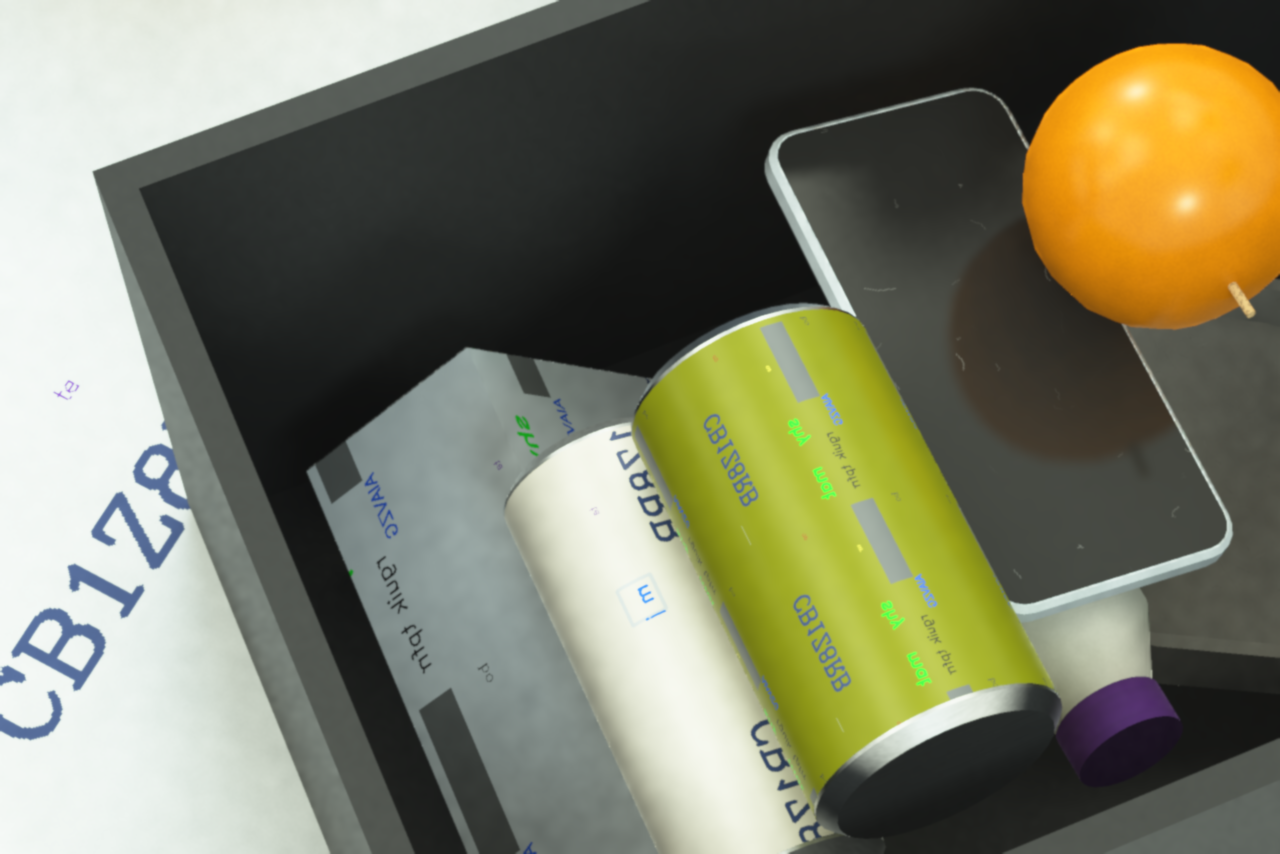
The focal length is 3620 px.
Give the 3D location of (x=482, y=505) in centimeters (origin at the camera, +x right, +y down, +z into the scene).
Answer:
(-4.3, 2.2, 99.8)

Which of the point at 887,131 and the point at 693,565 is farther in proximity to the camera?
the point at 887,131

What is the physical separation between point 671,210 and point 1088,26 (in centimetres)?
13.3

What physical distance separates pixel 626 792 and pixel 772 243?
0.688 feet

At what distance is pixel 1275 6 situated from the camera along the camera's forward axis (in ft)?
3.59

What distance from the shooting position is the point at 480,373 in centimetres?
100.3

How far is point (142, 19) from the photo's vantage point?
1182mm

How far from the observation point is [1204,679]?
1.01 meters

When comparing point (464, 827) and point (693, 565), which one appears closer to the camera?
point (693, 565)

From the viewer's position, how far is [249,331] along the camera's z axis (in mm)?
1006

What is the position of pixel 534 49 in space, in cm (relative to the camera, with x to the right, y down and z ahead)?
(-2.7, -9.7, 93.1)

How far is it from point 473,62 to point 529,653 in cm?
16.6

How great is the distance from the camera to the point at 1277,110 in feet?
3.04

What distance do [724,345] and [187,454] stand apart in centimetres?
17.5

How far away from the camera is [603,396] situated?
1.05 m

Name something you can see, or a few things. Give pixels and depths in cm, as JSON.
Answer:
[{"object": "phone", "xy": [998, 352], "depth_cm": 95.6}]

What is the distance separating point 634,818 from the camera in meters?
0.96

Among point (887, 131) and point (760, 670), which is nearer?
point (760, 670)
